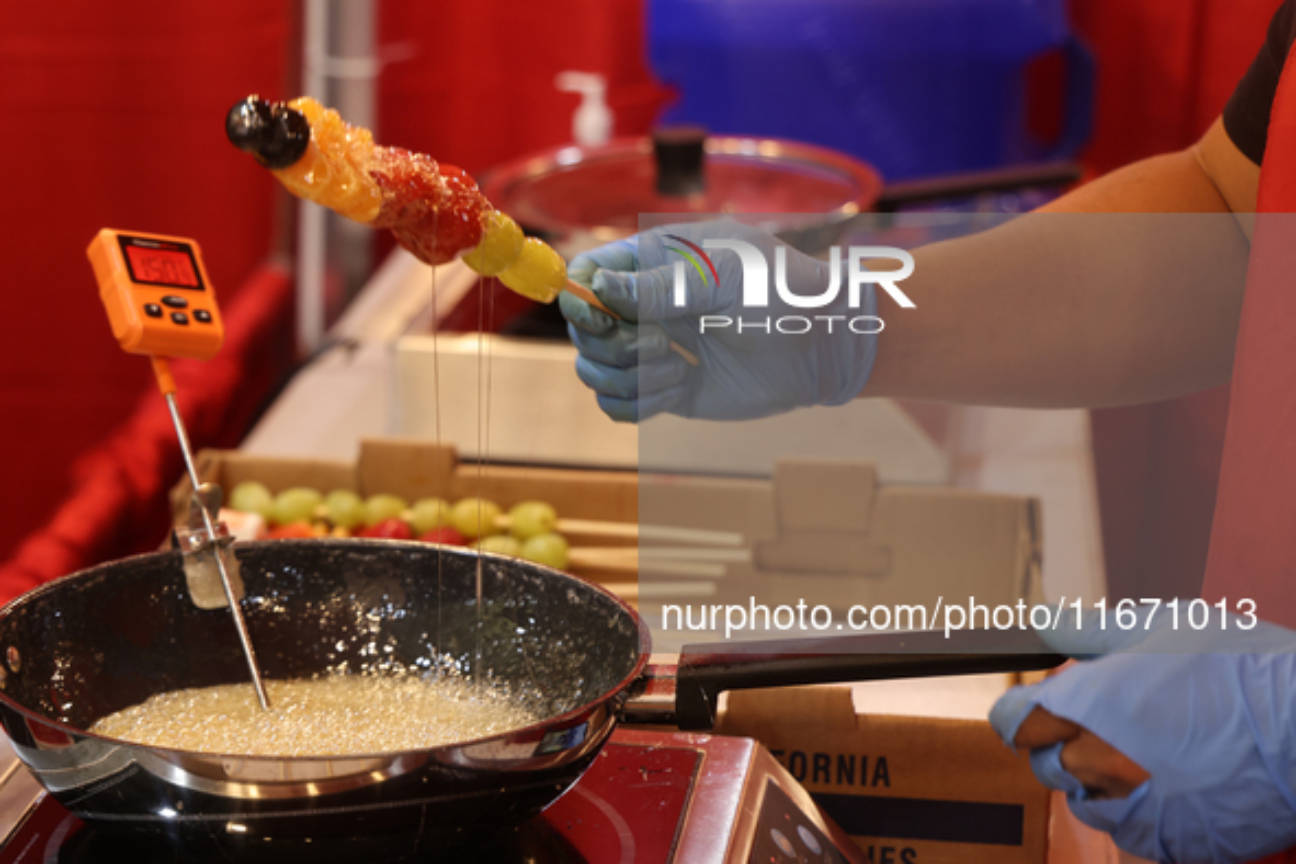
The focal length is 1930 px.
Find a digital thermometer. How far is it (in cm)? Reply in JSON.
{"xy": [169, 330], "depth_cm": 82.1}
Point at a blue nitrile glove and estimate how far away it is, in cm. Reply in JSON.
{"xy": [715, 347], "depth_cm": 95.2}
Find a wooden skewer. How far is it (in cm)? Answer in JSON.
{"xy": [641, 531], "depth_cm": 109.6}
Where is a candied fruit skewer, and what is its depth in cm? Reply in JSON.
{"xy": [398, 194], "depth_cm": 80.0}
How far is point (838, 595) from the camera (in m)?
1.06
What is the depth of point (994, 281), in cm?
95.3
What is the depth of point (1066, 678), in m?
0.76
